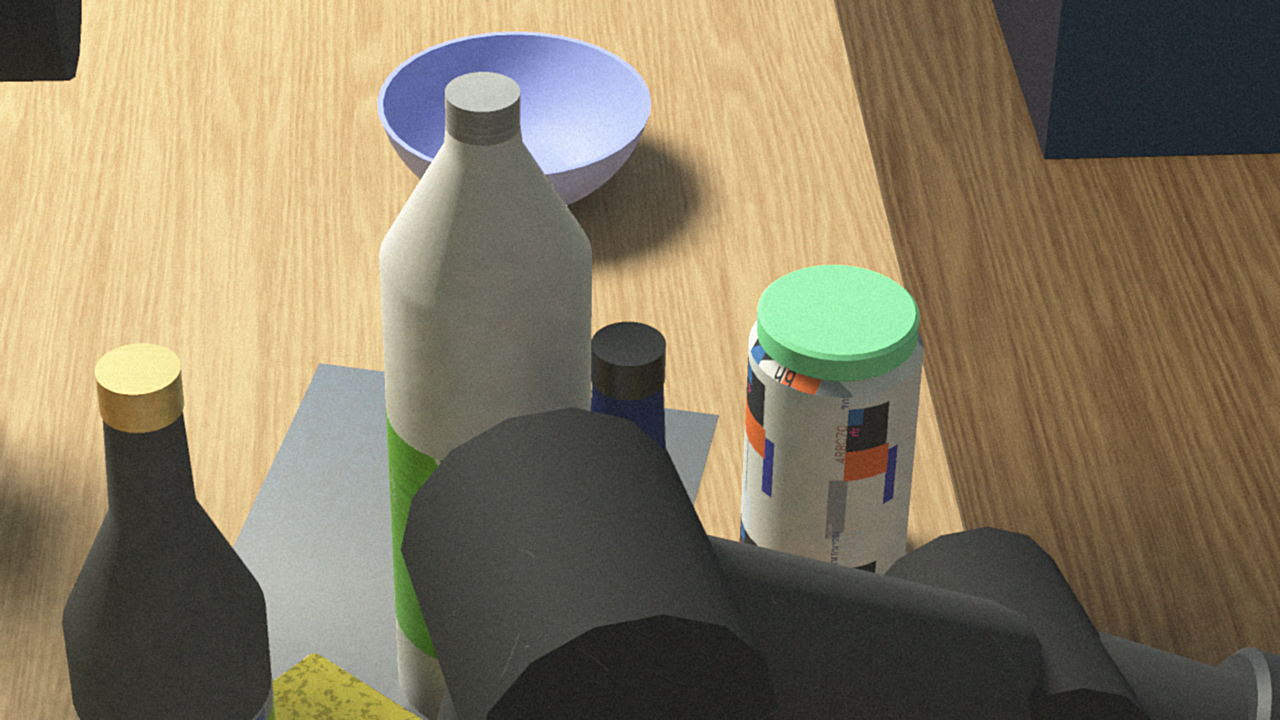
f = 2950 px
Under 0.5 m from the camera, the bottle located at (161, 572)? Reply YES or NO. -> NO.
From this vantage point, how far off is pixel (128, 509) (m)? Round it. Number only. -> 1.1
Which is further off, the jar located at (832, 417) or the bowl located at (556, 101)? -> bowl
